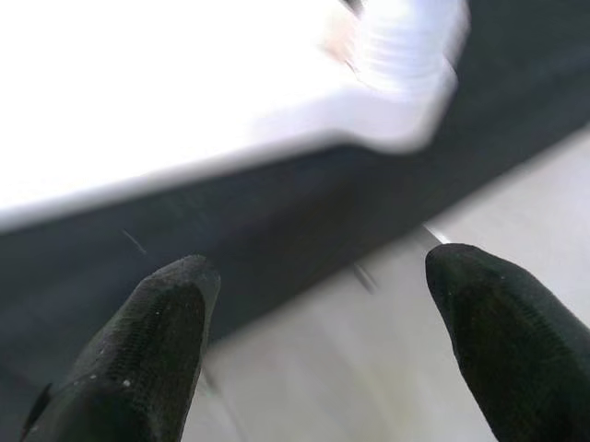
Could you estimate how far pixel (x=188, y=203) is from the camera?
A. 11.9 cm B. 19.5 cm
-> B
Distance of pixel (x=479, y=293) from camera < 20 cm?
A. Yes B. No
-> A
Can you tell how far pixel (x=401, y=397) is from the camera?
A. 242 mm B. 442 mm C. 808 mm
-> C
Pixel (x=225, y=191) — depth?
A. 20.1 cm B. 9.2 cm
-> A
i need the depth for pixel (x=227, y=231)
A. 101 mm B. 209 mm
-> B
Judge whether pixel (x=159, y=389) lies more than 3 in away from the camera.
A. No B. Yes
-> A
